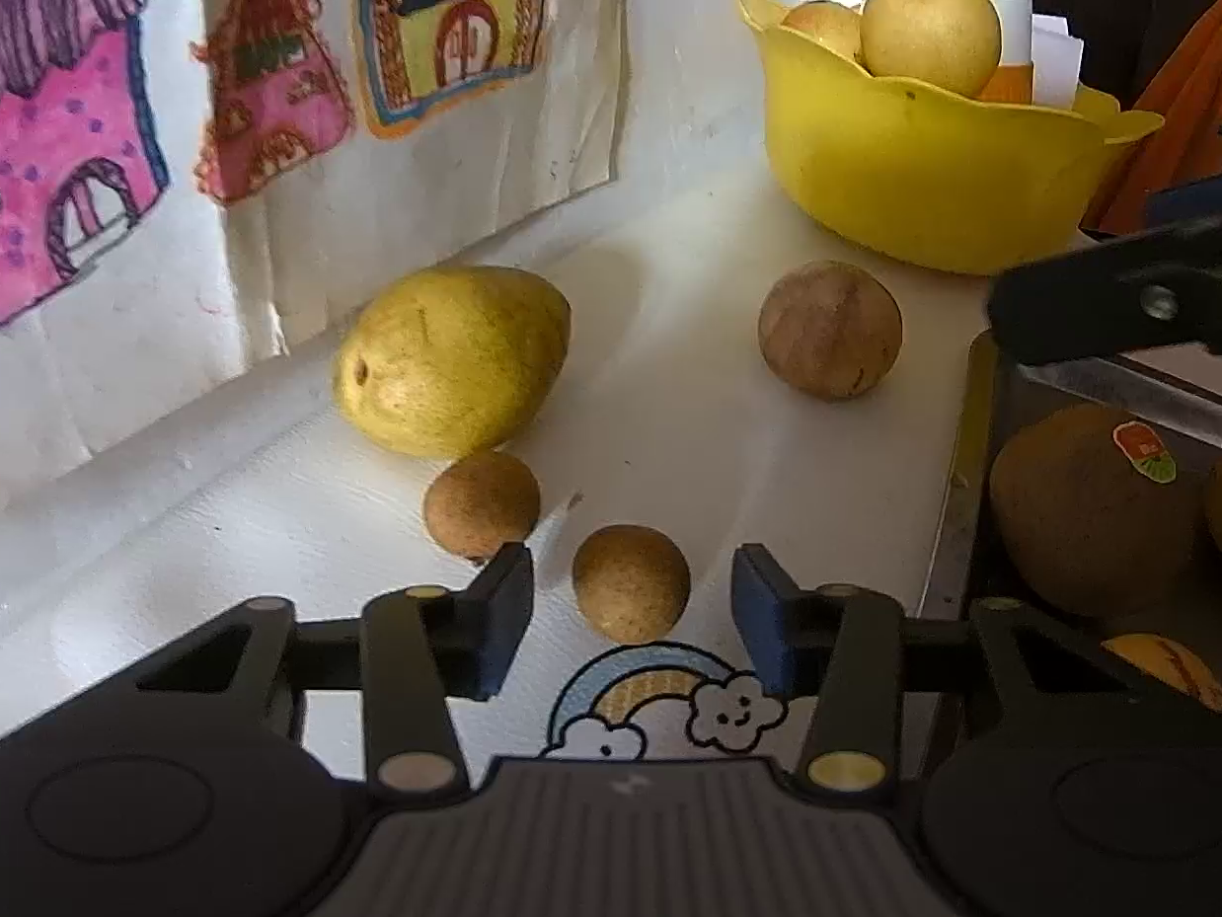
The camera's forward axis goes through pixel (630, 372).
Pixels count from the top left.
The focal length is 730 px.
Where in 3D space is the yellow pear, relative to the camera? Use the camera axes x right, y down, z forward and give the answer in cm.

(-4.4, -0.6, 17.8)

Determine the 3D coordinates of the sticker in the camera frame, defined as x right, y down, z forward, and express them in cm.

(13.5, 1.9, 15.8)

